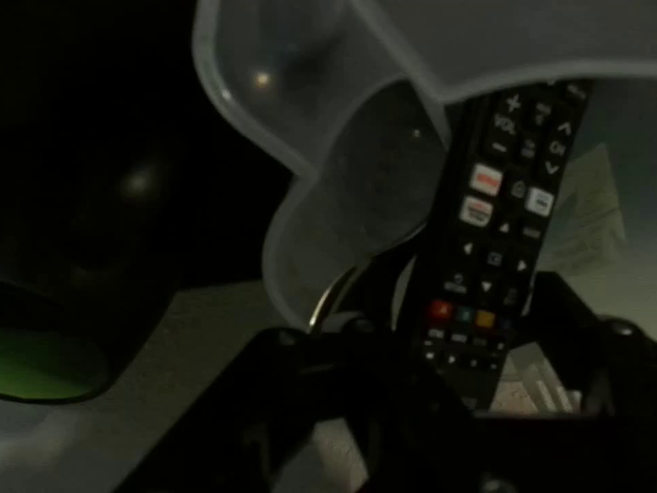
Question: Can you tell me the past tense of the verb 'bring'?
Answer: Brought

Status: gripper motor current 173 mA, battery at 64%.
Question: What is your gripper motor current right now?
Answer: Your gripper motor current is 173 mA.

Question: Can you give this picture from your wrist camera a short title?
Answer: Remote Control in the Shadows

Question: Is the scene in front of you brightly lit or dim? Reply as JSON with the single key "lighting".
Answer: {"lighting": "dim"}

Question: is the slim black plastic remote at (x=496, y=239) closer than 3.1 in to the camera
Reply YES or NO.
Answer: NO.

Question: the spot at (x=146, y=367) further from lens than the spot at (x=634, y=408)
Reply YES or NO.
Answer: YES.

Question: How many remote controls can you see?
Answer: Just one

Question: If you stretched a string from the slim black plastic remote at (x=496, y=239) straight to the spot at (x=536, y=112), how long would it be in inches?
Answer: I get 1.6 in.

